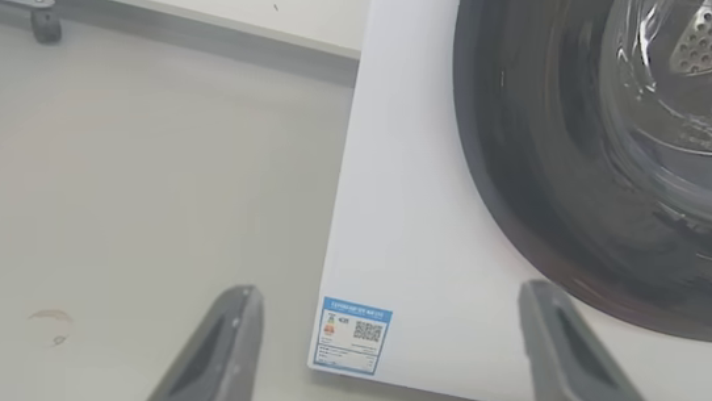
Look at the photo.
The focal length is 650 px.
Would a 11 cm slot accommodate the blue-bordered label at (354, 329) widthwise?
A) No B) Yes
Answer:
B
